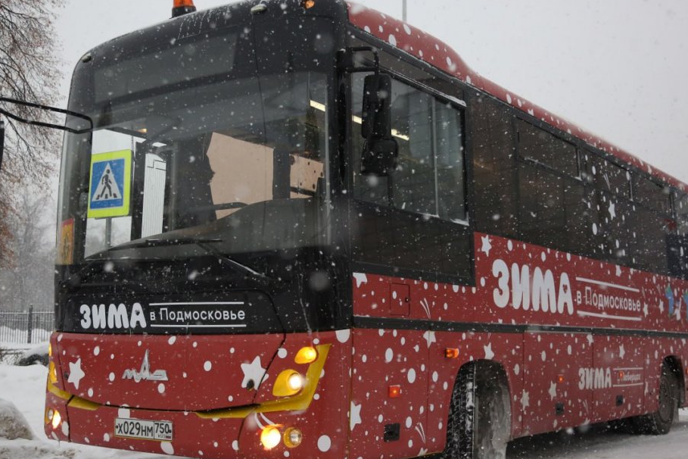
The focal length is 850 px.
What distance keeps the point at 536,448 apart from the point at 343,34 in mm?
6452

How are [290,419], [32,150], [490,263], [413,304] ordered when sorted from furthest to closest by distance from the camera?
[32,150] > [490,263] > [413,304] > [290,419]

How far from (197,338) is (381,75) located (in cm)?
224

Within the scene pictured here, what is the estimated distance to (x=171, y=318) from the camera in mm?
6165

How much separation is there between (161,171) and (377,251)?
1.73m

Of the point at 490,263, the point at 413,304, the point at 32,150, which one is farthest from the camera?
the point at 32,150

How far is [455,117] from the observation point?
7590 mm

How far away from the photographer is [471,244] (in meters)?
7.55

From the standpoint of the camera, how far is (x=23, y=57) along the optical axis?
21.0 m

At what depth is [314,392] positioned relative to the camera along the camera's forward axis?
5621 millimetres

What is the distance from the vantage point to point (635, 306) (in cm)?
1117

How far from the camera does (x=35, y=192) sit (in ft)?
70.5

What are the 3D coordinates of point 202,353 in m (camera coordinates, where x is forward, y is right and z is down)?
(5.95, -0.99, 0.87)

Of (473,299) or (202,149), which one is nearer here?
(202,149)

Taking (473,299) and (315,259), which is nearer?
(315,259)

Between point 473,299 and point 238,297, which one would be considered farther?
point 473,299

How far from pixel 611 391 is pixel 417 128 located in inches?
197

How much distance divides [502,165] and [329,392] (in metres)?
3.61

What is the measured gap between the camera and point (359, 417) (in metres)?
5.87

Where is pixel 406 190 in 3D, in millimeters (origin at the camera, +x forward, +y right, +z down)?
(6667, 490, -304)

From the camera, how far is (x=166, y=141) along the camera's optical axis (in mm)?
6440

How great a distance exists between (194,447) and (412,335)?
6.05 ft

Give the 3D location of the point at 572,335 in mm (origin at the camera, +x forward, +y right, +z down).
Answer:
(9388, 2506, 1167)
